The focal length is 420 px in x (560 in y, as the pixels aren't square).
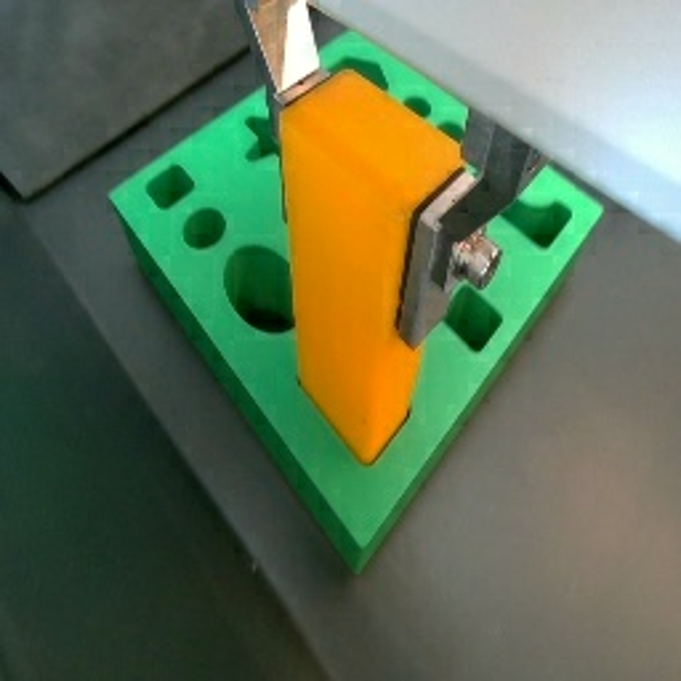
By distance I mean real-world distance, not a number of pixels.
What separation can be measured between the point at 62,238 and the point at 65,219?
0.016 meters

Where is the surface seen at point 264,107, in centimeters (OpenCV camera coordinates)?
(-5.0, -13.1, 30.8)

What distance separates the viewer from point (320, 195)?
12.5 cm

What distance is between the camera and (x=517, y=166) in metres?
0.089

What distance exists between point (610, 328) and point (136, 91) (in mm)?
409

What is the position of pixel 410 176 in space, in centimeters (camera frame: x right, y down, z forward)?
(2.1, -3.3, 11.0)

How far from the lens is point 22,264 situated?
1.001ft

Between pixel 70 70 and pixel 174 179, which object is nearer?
pixel 174 179

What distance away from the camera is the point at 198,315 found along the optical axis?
23.0 cm

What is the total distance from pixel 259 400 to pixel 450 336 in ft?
0.346

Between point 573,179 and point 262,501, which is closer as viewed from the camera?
point 262,501

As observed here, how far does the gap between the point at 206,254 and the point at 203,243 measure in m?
0.031

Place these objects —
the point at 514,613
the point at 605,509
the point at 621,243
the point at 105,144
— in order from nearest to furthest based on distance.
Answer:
the point at 514,613 → the point at 605,509 → the point at 621,243 → the point at 105,144

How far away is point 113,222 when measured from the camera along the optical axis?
32.5 centimetres

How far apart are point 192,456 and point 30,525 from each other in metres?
0.091

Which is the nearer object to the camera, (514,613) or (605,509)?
(514,613)

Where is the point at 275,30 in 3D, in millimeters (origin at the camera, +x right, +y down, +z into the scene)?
(-16, -67, 117)

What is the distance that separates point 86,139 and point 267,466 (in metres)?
0.267

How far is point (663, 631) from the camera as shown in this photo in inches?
8.44

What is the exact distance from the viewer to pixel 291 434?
0.203m

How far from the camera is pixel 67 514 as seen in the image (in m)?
0.232

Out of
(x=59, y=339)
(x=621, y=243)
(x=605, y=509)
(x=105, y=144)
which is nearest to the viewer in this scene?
(x=605, y=509)

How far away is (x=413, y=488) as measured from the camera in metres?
0.209
